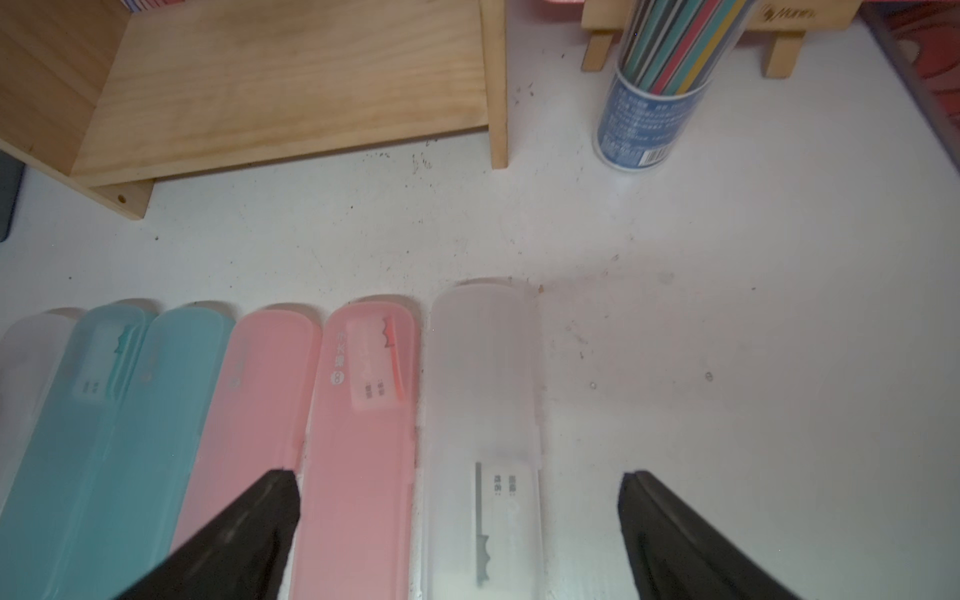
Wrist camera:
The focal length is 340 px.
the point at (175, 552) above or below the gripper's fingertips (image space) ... below
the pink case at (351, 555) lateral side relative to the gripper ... left
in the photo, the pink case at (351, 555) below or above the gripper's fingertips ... below
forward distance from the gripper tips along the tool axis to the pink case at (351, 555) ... 68 millimetres
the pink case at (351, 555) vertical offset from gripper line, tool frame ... 157 millimetres down
